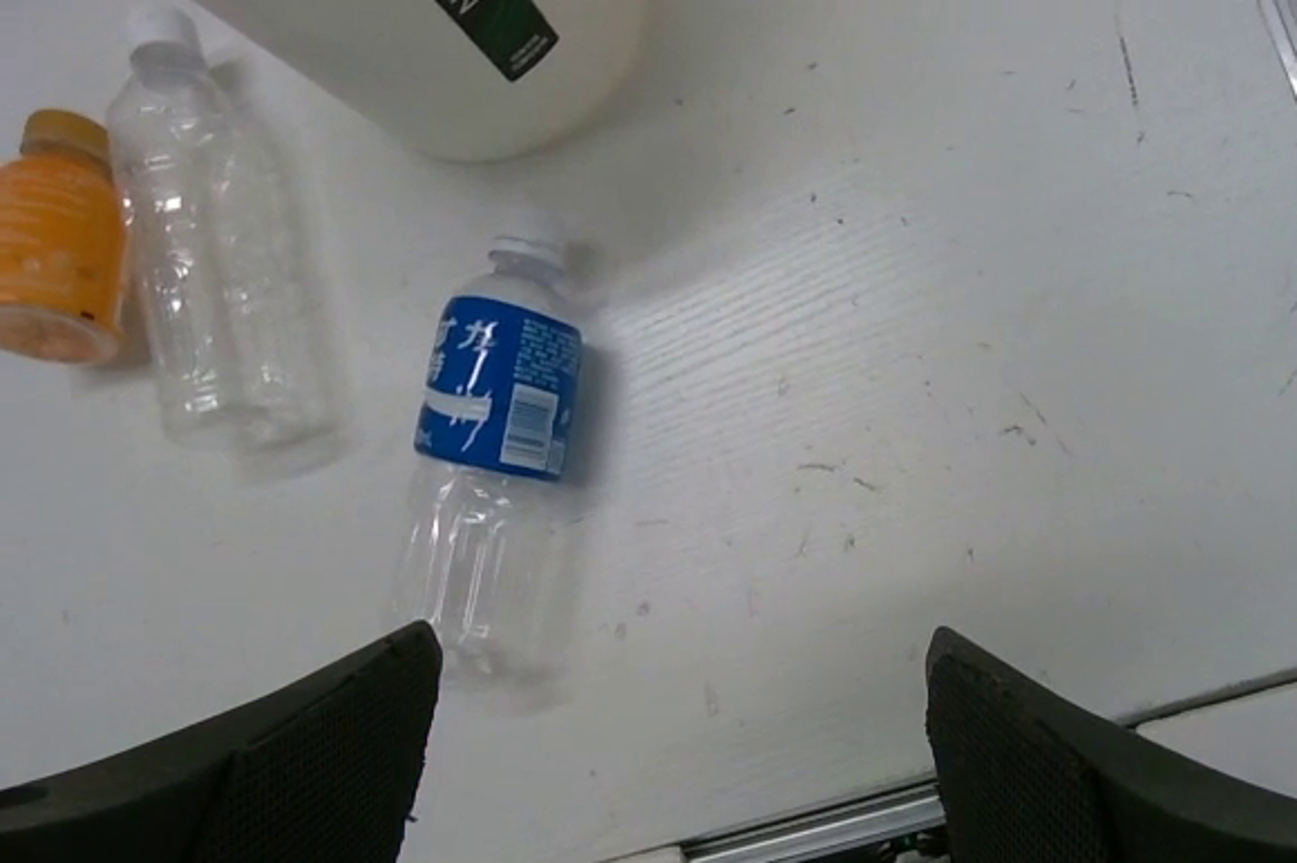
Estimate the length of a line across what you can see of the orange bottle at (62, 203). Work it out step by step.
Real span ≈ 12.3 cm
Edge pixels: (62, 112), (62, 361)
Span in the image = 361 - 112 = 249 px
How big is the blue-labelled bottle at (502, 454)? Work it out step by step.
Real span ≈ 21.7 cm
Edge pixels: (469, 680), (537, 216)
Span in the image = √((537 - 469)² + (680 - 216)²) = 469 px
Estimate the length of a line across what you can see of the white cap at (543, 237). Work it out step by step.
Real span ≈ 2.7 cm
Edge pixels: (505, 227), (567, 243)
Span in the image = √((567 - 505)² + (243 - 227)²) = 64 px
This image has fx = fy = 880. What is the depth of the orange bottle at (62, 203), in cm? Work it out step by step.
Distance from the camera = focal length × real span / span in the image = 880 × 12.3 / 249 = 43.5 cm
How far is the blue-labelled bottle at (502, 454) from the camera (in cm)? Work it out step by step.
Distance from the camera = focal length × real span / span in the image = 880 × 21.7 / 469 = 40.7 cm
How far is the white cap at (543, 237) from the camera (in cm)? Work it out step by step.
Distance from the camera = focal length × real span / span in the image = 880 × 2.7 / 64 = 37.1 cm
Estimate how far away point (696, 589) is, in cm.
40.1
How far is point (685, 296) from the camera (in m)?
0.40
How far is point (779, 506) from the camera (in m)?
0.39
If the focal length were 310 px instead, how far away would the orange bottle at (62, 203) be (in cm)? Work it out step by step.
Distance from the camera = focal length × real span / span in the image = 310 × 12.3 / 249 = 15.3 cm
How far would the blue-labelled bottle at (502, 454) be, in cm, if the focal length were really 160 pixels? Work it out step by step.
Distance from the camera = focal length × real span / span in the image = 160 × 21.7 / 469 = 7.4 cm
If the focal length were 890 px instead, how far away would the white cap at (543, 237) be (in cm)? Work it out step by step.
Distance from the camera = focal length × real span / span in the image = 890 × 2.7 / 64 = 37.5 cm
